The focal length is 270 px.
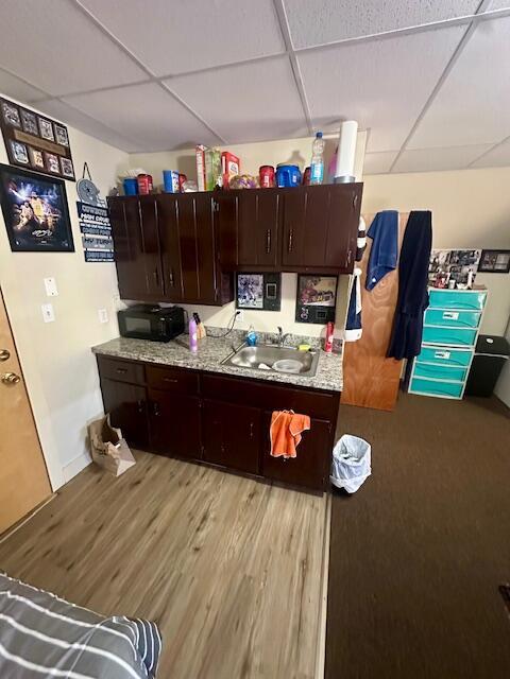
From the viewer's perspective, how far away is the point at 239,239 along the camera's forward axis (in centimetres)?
191

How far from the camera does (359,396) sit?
310 centimetres

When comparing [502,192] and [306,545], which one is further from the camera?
[502,192]

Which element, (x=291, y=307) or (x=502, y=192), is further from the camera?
(x=502, y=192)

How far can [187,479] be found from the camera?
206 cm

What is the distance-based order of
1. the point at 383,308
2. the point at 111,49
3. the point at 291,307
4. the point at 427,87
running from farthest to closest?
the point at 383,308
the point at 291,307
the point at 427,87
the point at 111,49

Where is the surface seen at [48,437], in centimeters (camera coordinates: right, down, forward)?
(-140, 67, 185)

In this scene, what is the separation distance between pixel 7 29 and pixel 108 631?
2003mm

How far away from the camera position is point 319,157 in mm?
1747

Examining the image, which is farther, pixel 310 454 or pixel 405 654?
pixel 310 454

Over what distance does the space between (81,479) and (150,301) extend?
1469mm

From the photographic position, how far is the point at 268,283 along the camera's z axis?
87.9 inches

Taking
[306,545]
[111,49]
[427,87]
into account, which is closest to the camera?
[111,49]

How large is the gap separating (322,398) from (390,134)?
1890 millimetres

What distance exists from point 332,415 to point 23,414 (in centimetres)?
191

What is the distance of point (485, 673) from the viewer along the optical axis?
1140 millimetres

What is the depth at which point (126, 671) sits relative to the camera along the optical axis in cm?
68

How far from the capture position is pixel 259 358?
224 cm

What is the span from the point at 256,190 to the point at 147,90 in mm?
749

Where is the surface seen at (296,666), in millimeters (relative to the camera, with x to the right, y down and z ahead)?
(176, 1371, 1142)

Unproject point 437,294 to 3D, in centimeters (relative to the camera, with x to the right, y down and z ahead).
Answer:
(199, -49, 298)

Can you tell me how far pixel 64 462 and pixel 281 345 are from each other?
1841 millimetres

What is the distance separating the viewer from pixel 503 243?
305 cm
